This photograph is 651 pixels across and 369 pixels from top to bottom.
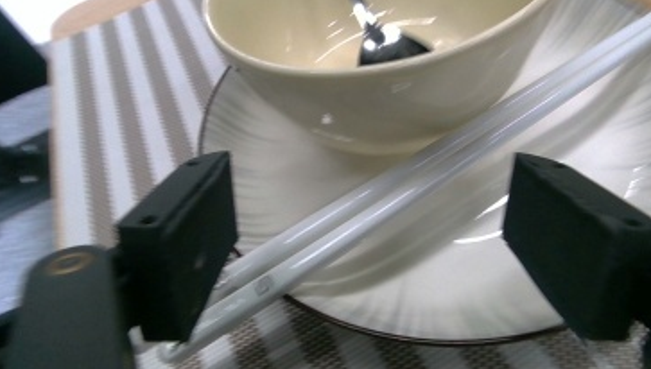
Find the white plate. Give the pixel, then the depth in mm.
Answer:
[612,137], 140 mm

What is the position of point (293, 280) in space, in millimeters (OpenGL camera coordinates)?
(-9, -27, -109)

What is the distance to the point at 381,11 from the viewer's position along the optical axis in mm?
173

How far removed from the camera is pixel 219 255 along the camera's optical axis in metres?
0.09

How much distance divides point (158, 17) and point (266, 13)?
0.16 m

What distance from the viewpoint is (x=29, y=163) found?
1.13m

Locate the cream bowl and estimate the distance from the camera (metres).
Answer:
(397, 102), 0.106 metres

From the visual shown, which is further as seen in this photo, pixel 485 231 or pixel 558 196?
pixel 485 231

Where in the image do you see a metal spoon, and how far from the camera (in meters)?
[388, 43], 0.154 meters

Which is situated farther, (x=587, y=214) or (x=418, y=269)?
(x=418, y=269)

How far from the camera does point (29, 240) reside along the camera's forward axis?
982mm

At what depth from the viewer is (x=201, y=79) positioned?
23.0 centimetres

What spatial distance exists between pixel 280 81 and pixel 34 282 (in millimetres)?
71

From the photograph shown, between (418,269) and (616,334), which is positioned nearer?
(616,334)

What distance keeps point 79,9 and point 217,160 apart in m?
0.30

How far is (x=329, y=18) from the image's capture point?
0.18 metres

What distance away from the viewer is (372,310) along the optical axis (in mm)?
117

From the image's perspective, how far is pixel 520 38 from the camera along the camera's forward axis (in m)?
0.10

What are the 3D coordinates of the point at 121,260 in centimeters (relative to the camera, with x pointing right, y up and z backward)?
(-3.7, -1.4, -7.3)

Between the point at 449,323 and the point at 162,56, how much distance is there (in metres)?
0.23
